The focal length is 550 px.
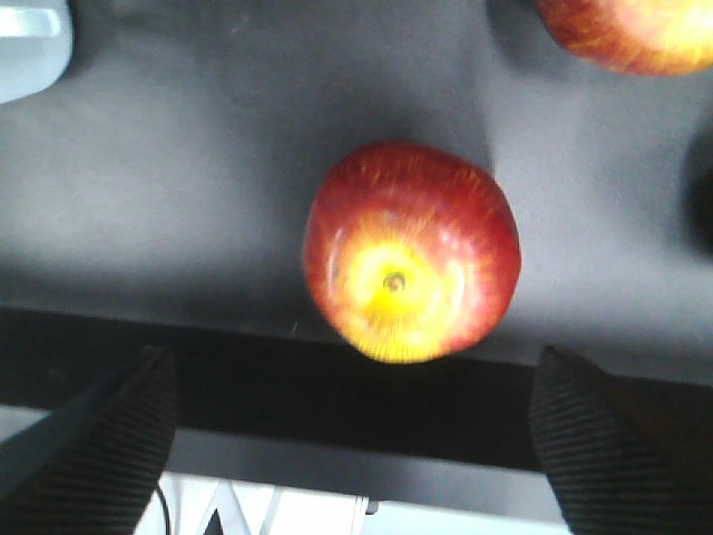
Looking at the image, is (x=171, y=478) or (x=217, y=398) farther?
(x=171, y=478)

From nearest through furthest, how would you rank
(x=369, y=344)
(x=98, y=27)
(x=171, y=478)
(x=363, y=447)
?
(x=369, y=344) → (x=363, y=447) → (x=98, y=27) → (x=171, y=478)

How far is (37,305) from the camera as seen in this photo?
10.75 inches

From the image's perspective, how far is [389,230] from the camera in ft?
0.555

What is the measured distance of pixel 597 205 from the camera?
0.768ft

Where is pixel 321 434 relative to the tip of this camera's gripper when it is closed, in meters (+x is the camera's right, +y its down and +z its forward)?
(-0.012, 0.039, 0.090)

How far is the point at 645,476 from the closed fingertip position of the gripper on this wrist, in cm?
5.8

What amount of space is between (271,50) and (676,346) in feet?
0.722

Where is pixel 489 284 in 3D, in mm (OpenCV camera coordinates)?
(41, 10, 167)

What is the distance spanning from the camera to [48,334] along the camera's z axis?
253 millimetres

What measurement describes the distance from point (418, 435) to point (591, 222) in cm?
11.5

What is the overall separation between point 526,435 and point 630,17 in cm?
15.3

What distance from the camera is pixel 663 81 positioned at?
21.5 centimetres

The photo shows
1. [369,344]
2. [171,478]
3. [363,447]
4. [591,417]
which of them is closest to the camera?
[591,417]

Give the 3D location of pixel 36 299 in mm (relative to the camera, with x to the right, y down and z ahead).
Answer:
(-155, 23, 273)

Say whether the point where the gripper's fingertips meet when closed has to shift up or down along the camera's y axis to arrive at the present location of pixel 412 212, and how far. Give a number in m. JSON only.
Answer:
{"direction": "up", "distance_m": 0.042}

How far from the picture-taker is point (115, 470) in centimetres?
9.2

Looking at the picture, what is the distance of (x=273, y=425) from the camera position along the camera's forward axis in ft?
0.697

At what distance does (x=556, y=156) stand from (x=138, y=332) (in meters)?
0.202

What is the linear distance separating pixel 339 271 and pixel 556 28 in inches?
3.89

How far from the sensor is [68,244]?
26.7 cm

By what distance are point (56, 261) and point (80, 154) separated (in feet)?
0.185

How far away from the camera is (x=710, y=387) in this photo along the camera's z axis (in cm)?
25.7

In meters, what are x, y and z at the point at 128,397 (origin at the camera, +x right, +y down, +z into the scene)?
(-0.038, 0.025, 0.096)

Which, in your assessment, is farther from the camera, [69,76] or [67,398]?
[69,76]

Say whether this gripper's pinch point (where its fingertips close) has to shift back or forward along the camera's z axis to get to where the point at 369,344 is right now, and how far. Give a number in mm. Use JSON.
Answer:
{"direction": "forward", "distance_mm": 65}

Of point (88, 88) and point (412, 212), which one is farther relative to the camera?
point (88, 88)
